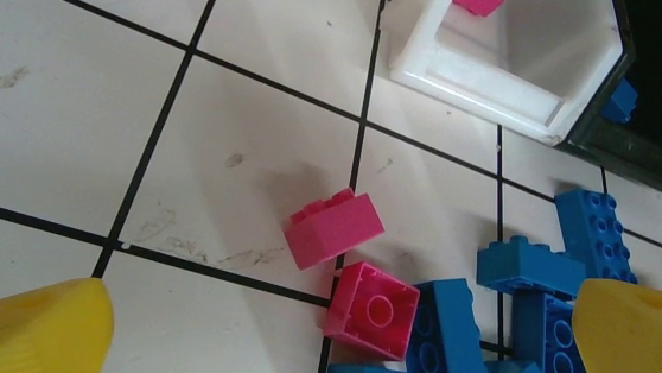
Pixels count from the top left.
For the pink lego located at (373, 309) to end up at the blue brick located at (511, 265), does it shift right or left?
[A] right
[B] left
[A] right
Is the pink lego located at (373, 309) too wide to fit between the fingers when they open to 82 millimetres?
[A] No
[B] Yes
[A] No
